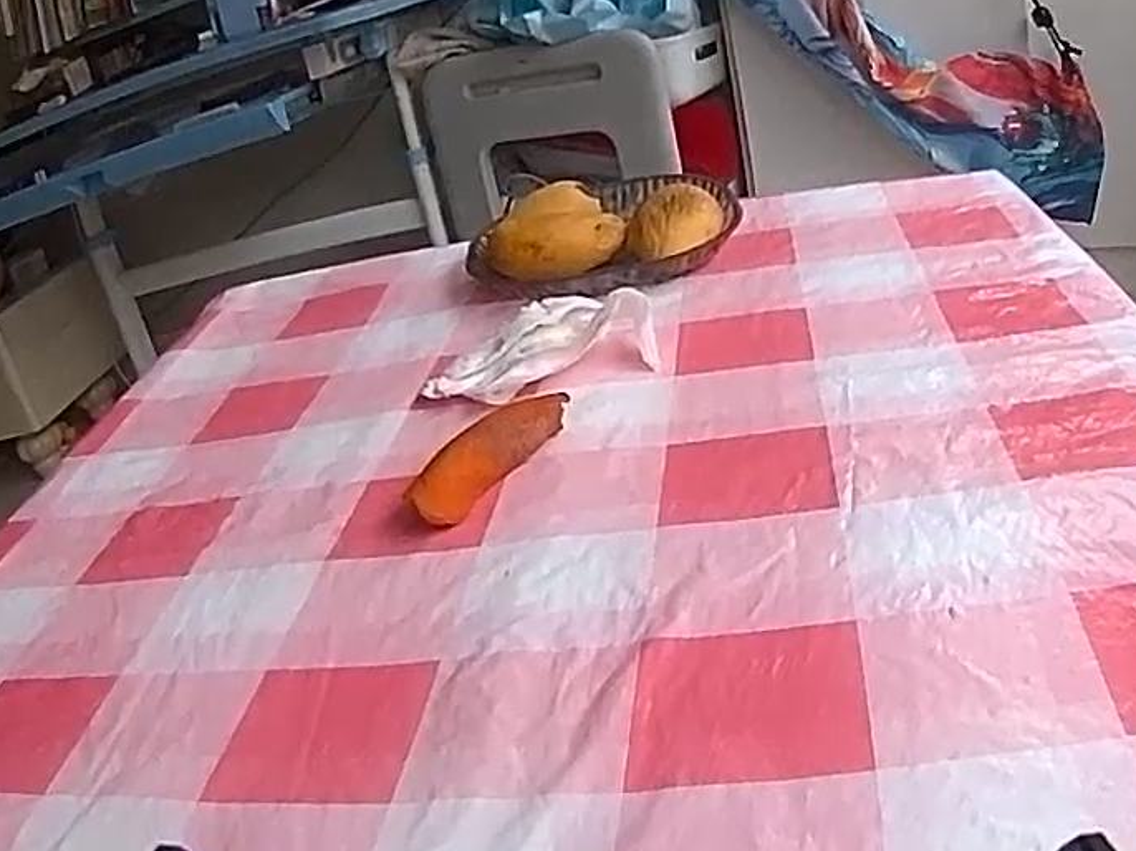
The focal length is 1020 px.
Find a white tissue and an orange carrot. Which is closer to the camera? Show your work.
White tissue: pixel (550, 330), depth ≈ 42.6 cm
Orange carrot: pixel (495, 442), depth ≈ 34.5 cm
Depths: 34.5 < 42.6
Answer: orange carrot
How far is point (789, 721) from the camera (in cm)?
23.0
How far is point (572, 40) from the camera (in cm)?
113.1
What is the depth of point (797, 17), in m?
1.101
